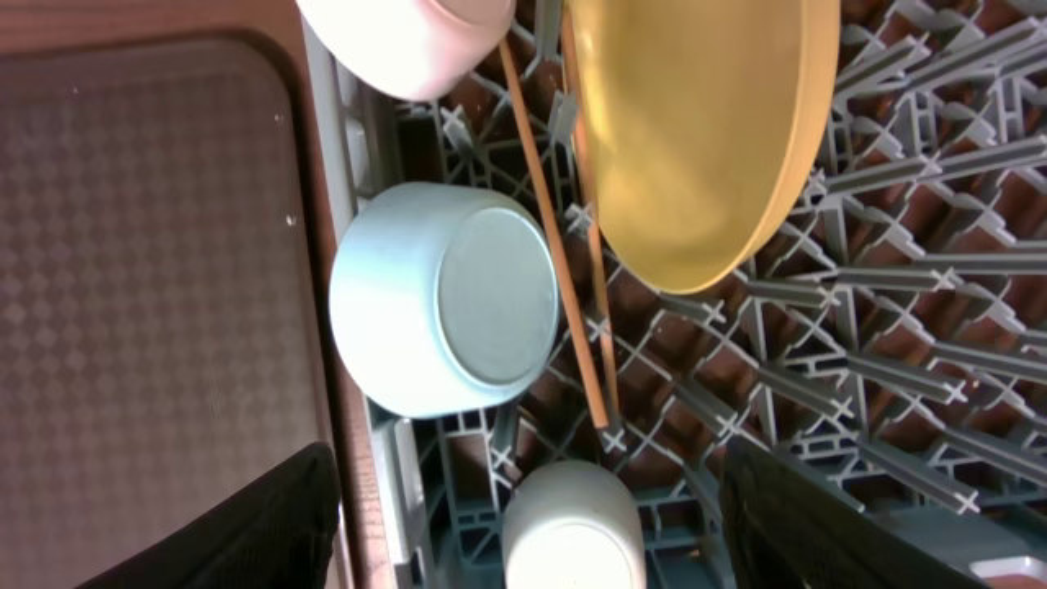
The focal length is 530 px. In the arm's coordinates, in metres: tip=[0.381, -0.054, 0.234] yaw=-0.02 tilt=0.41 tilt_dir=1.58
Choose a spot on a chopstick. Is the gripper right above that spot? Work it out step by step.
Chopstick: pixel (576, 324)
Going straight down, the gripper lands at: (524, 360)
Offset right in the image ≈ 0.025 m
Offset up in the image ≈ 0.016 m
Image right, in the arm's axes = (cos(yaw), sin(yaw)) = (cos(-0.02), sin(-0.02)) = (1.000, -0.020)
Image up, in the arm's axes = (-sin(yaw), cos(yaw)) = (0.020, 1.000)
Move = offset right × image right + offset up × image up = 0.025 × (1.000, -0.020) + 0.016 × (0.020, 1.000) = (0.025, 0.015) m
New position = tip + move = (0.381, -0.054) + (0.025, 0.015) = (0.406, -0.039) m
Length of the move = √(0.025² + 0.015²) = 0.029 m
Lined up (within 0.02 m)? 0.029 ≥ 0.02, so no
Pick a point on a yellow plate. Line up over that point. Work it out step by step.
Yellow plate: pixel (710, 71)
Going straight down, the gripper lands at: (524, 360)
Offset right in the image ≈ 0.074 m
Offset up in the image ≈ 0.119 m
Image right, in the arm's axes = (cos(yaw), sin(yaw)) = (cos(-0.02), sin(-0.02)) = (1.000, -0.020)
Image up, in the arm's axes = (-sin(yaw), cos(yaw)) = (0.020, 1.000)
Move = offset right × image right + offset up × image up = 0.074 × (1.000, -0.020) + 0.119 × (0.020, 1.000) = (0.076, 0.118) m
New position = tip + move = (0.381, -0.054) + (0.076, 0.118) = (0.457, 0.064) m
Length of the move = √(0.076² + 0.118²) = 0.140 m
Lined up before the move (within 0.02 m)? 0.140 ≥ 0.02, so no
